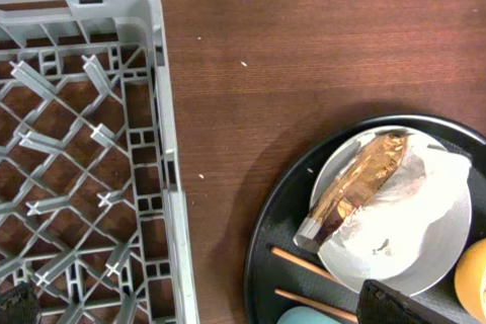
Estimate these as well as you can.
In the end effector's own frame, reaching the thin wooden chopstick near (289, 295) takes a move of 3.8 inches to the right, 7.6 inches down and 7.7 inches forward.
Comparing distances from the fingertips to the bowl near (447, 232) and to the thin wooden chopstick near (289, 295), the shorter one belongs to the thin wooden chopstick.
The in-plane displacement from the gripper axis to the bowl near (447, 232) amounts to 10.9 inches to the right and 5.5 inches down.
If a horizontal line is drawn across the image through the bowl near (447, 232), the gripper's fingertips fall below it.
